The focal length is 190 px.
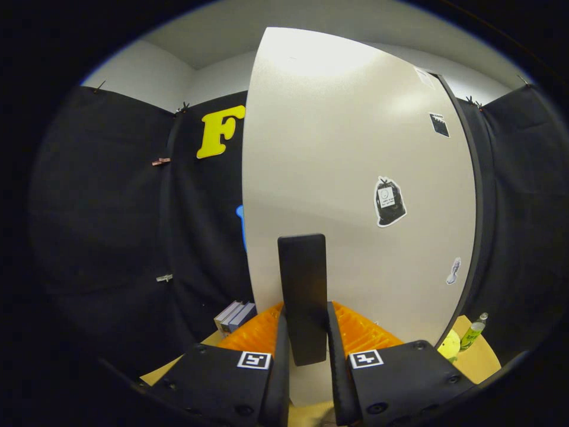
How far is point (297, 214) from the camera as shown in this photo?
158 mm

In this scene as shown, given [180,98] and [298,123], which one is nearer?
[298,123]

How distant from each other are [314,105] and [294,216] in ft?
0.41

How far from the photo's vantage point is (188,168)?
85.9 cm

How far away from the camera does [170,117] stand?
0.89m

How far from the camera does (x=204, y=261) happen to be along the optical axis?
32.20 inches

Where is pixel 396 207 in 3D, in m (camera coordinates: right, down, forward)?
(0.105, -0.008, 0.162)

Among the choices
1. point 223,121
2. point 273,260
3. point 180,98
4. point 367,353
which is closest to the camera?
point 367,353

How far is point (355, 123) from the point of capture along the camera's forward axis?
6.36 inches

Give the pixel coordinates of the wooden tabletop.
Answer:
[481,362]

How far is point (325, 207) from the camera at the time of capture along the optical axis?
0.16 meters

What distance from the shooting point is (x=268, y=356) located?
66 mm

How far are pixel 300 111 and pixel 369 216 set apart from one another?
131mm

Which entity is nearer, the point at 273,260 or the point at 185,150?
the point at 273,260

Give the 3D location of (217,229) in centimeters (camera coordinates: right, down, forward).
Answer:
(-29.5, 7.9, 81.7)

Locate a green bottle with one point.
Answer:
(473, 332)

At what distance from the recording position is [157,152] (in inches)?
32.79

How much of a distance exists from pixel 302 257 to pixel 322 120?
142 millimetres

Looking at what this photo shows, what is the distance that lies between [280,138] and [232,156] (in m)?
0.71

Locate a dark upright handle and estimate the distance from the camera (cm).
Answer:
(301,267), 12.0 cm
